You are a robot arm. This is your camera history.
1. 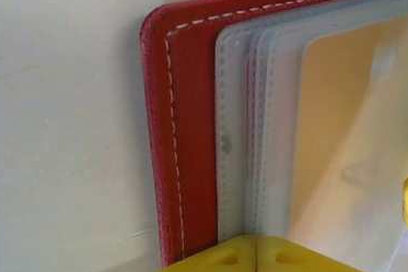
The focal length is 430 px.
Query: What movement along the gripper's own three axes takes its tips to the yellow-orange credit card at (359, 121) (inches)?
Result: 0.9 in right, 0.9 in up, 0.8 in forward
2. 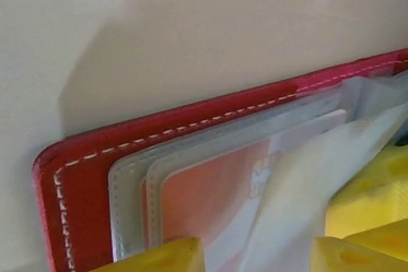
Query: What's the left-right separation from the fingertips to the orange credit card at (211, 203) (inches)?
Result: 0.4 in left
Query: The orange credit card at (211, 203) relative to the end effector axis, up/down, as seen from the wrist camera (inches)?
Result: 0.4 in up
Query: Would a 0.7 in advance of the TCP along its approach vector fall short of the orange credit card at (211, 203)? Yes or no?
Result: no
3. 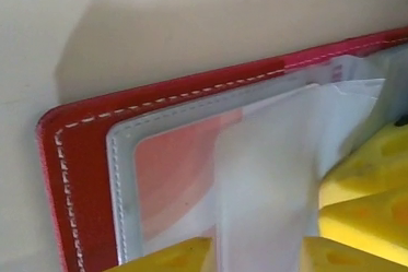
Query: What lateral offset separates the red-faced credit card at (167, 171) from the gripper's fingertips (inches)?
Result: 0.8 in left
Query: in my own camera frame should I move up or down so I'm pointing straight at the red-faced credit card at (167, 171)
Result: up
